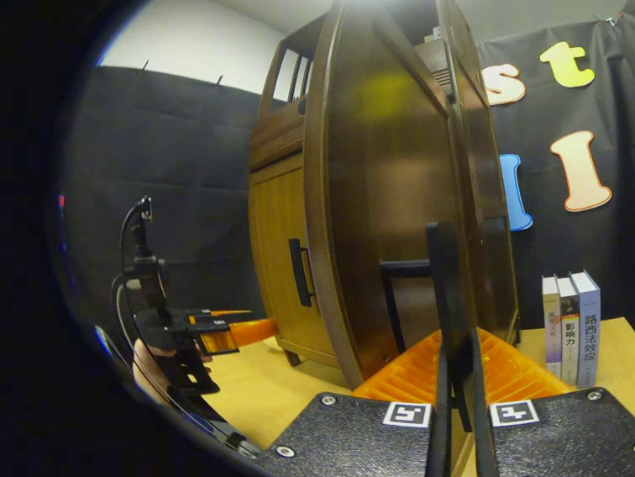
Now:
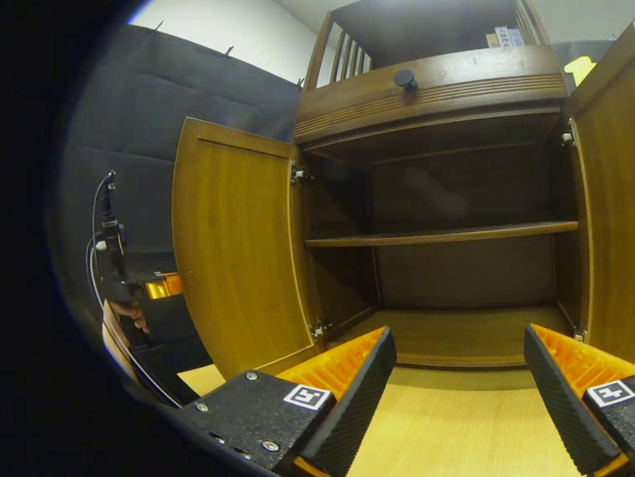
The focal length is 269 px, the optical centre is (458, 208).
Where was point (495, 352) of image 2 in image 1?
hidden
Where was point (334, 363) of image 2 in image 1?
on the gripper
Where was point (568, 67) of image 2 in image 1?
[543, 56]
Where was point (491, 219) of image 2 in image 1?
hidden
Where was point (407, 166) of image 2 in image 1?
hidden
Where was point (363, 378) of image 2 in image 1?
on the gripper
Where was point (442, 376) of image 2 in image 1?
hidden
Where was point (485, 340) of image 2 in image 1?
hidden
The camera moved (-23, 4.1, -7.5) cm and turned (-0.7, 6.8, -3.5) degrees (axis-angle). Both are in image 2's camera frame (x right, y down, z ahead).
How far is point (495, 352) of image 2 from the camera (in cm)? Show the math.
In image 1: hidden, so can't triangulate
Estimated depth ≈ 47.3 cm
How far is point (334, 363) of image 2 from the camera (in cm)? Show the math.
In image 1: it moves with the camera, so can't triangulate
Estimated depth ≈ 9.7 cm
